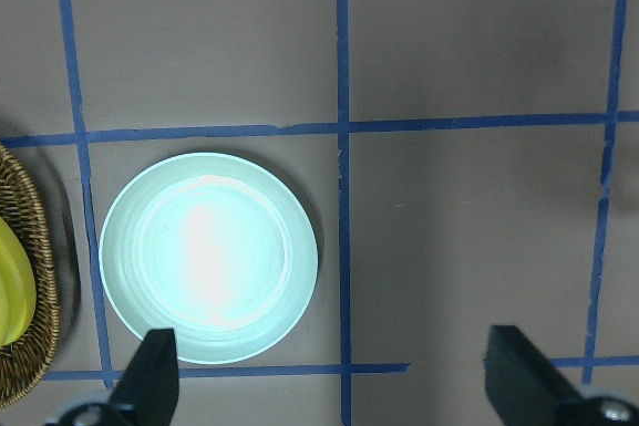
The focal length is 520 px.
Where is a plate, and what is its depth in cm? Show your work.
Position in the image: (209, 246)
Edges: (111, 206), (306, 307)
Size in the image = √((306 − 111)² + (307 − 206)²) = 220 px
Real size ≈ 19.7 cm
Depth = focal length × real size ÷ size in the image = 520 × 19.7 ÷ 220 = 46.6 cm
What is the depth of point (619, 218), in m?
0.480
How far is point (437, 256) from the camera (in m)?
0.489
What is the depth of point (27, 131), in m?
0.469
